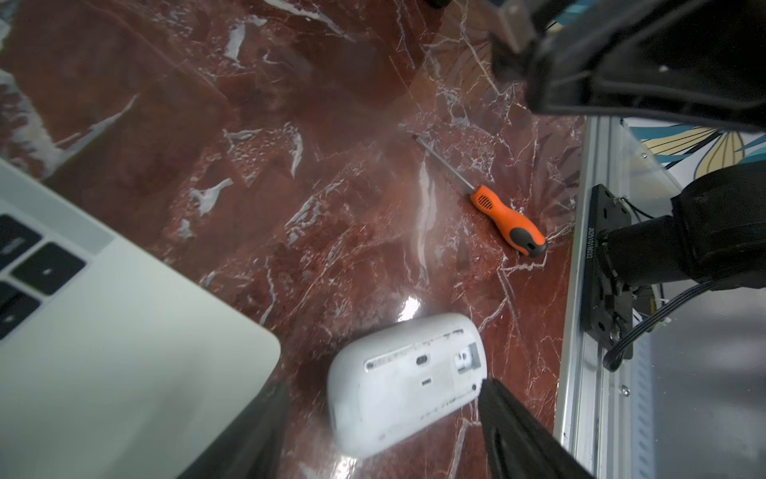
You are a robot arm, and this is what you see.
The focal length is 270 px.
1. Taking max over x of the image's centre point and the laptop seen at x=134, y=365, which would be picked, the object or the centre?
the centre
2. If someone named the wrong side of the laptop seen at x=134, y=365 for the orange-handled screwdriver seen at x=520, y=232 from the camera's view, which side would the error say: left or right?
left
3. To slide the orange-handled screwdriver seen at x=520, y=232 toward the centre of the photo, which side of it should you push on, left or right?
right
